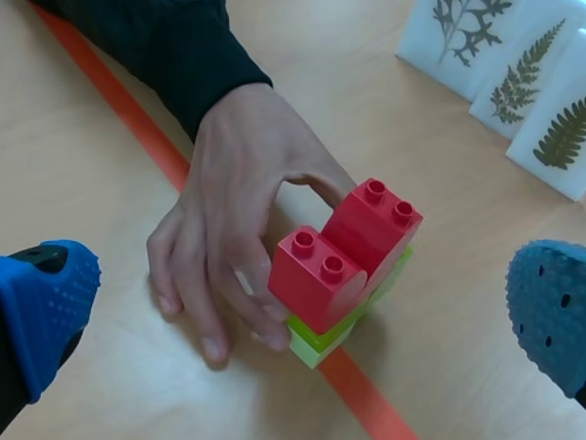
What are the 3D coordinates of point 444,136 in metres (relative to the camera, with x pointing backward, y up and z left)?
(-0.397, 0.062, -0.113)

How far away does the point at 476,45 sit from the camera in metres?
0.411

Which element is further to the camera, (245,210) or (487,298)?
(487,298)

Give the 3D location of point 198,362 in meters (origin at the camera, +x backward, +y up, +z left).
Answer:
(-0.264, -0.074, 0.049)

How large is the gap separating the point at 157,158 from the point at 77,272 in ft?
0.829

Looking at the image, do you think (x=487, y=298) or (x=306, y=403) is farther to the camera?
(x=487, y=298)

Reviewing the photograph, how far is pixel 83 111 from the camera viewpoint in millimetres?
356

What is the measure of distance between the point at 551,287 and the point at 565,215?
30.2 centimetres

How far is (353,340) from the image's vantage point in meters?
0.286

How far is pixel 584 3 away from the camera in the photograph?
34.3 cm

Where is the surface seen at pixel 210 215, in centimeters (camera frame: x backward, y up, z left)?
(-27.6, 0.2, 4.5)

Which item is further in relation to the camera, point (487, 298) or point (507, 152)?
point (507, 152)

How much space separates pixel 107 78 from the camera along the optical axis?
380 millimetres

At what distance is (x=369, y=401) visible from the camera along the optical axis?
0.267 metres

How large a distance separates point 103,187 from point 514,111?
0.987ft

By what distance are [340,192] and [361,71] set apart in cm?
19.1

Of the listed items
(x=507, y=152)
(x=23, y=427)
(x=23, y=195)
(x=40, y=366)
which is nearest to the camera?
(x=40, y=366)

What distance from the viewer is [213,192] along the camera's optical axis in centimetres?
27.7

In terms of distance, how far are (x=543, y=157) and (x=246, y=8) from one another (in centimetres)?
27.0

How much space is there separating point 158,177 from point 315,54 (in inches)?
7.08

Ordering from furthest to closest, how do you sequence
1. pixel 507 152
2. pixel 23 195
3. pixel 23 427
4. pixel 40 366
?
pixel 507 152, pixel 23 195, pixel 23 427, pixel 40 366

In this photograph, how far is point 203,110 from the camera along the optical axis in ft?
1.005

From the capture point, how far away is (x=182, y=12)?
0.326 meters
